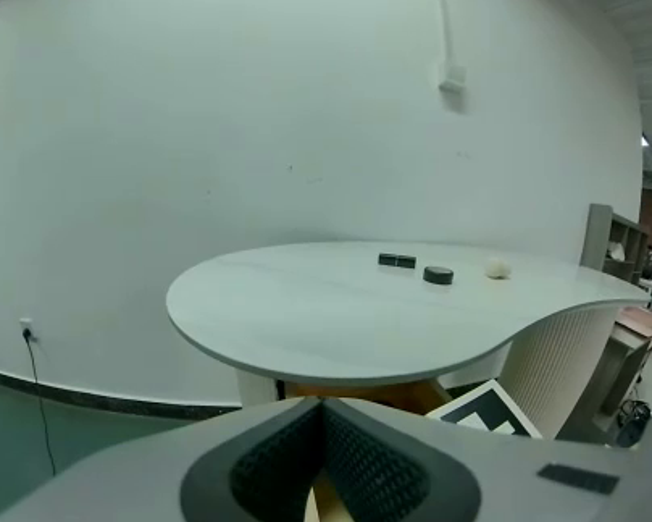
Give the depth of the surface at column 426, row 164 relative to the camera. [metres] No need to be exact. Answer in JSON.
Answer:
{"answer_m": 0.75}
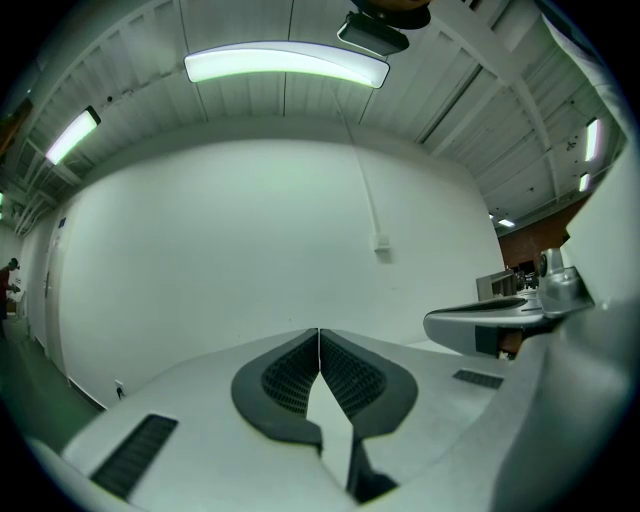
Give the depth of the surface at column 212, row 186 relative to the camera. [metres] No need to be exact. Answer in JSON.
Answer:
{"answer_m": 0.75}
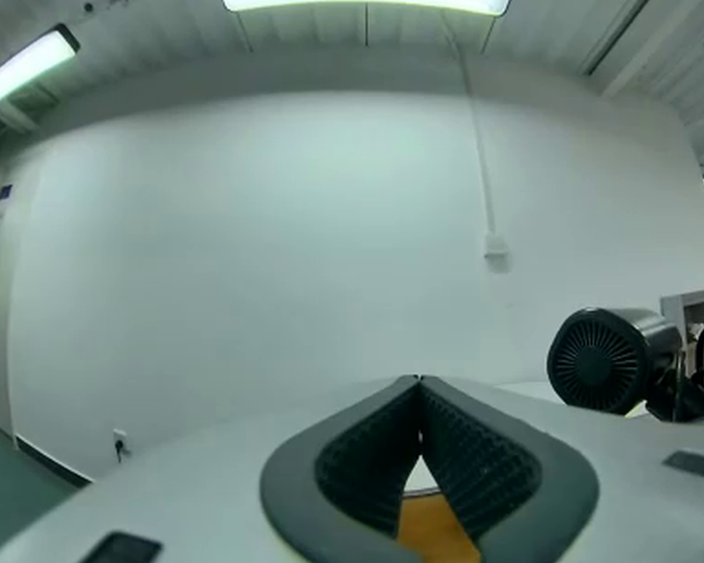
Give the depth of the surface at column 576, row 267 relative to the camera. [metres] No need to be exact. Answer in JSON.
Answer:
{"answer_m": 1.03}
